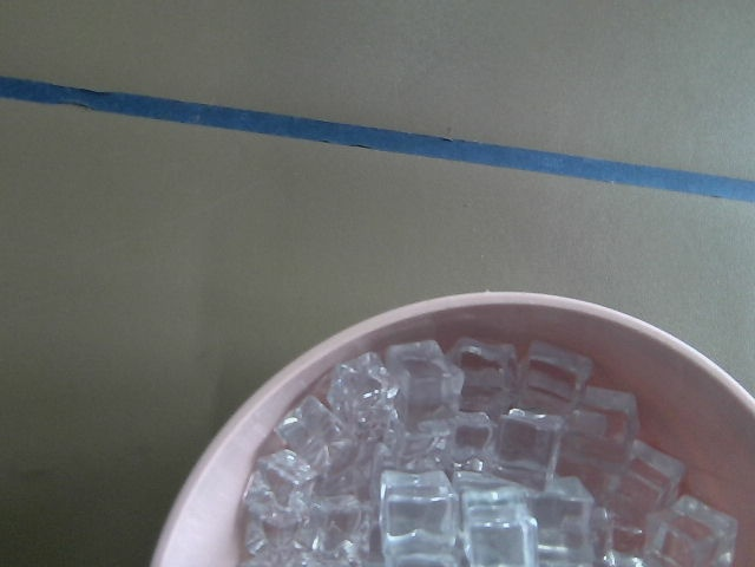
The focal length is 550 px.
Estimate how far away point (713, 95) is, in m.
0.266
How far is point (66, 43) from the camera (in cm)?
25.7
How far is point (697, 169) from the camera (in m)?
0.264
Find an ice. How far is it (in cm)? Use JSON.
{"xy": [557, 372], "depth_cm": 20.4}
